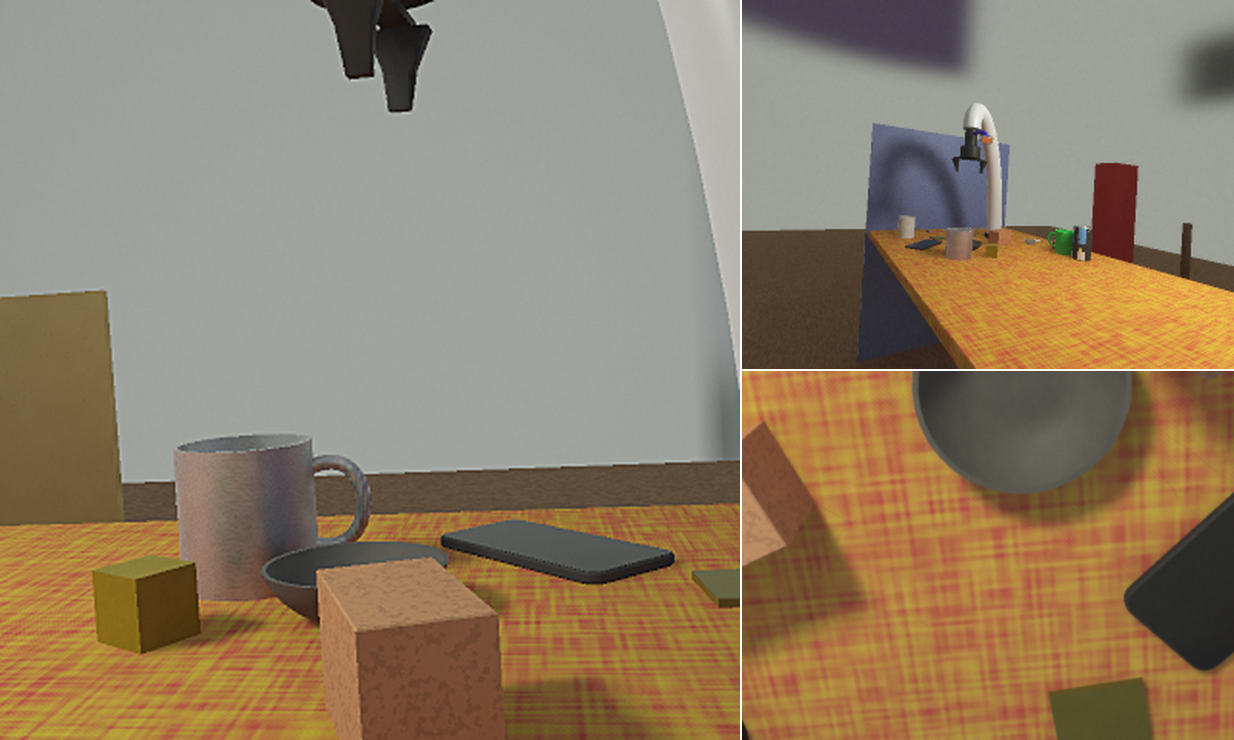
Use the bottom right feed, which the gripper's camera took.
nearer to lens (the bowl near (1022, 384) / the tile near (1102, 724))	the bowl
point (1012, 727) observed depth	49.0 cm
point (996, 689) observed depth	47.8 cm
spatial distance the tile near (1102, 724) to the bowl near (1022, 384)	22.5 cm
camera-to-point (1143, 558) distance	43.7 cm
